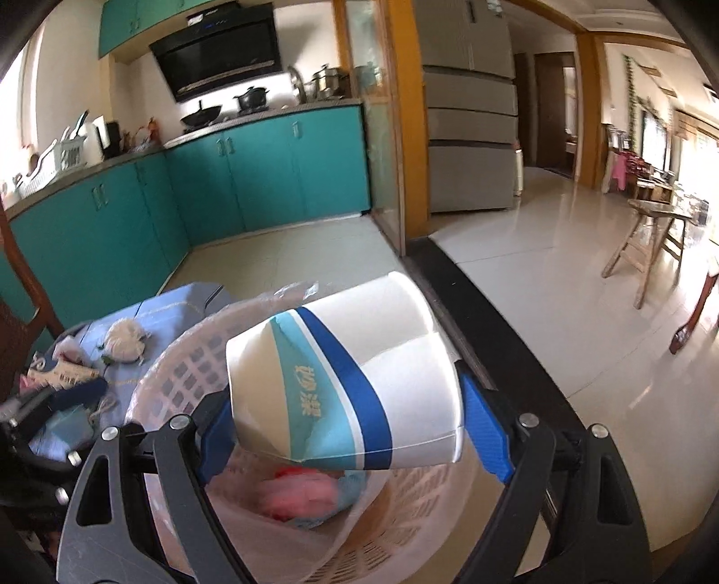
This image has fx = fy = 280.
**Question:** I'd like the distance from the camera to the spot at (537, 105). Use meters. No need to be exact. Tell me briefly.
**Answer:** Maybe 2.67 metres.

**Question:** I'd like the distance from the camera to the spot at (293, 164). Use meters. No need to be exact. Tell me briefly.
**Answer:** Maybe 1.50 metres.

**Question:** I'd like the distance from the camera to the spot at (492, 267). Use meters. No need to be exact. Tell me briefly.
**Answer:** Maybe 1.17 metres.

